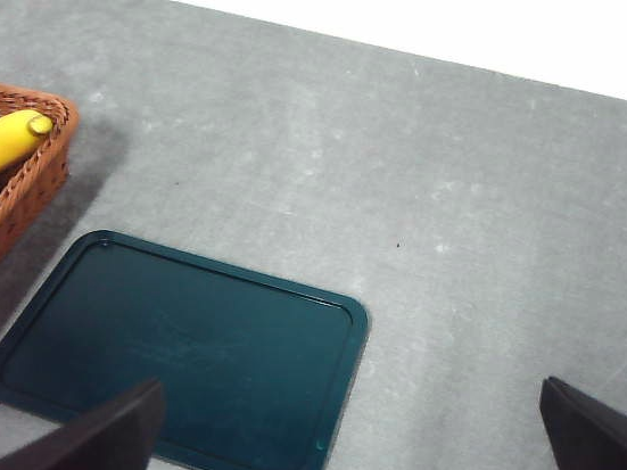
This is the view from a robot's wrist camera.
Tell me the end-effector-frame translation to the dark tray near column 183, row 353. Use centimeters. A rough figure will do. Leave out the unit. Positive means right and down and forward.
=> (-13, 13, 25)
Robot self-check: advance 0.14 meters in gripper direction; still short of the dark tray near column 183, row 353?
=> yes
